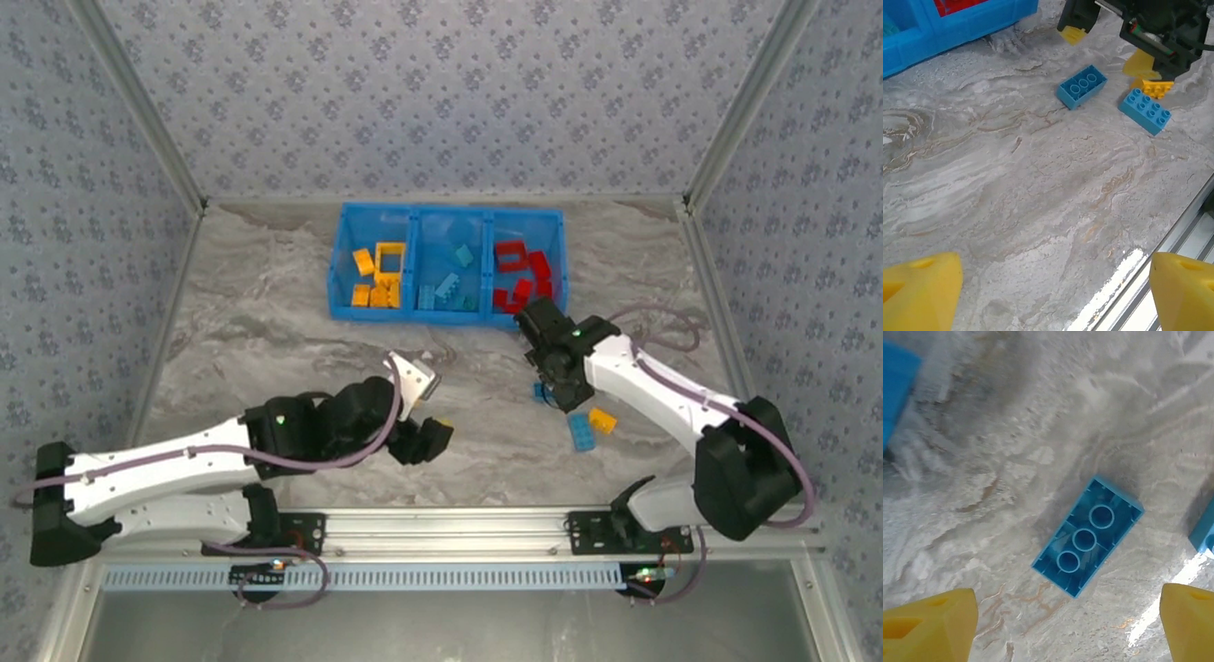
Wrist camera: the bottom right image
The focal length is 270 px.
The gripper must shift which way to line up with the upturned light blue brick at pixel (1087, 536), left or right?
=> Right
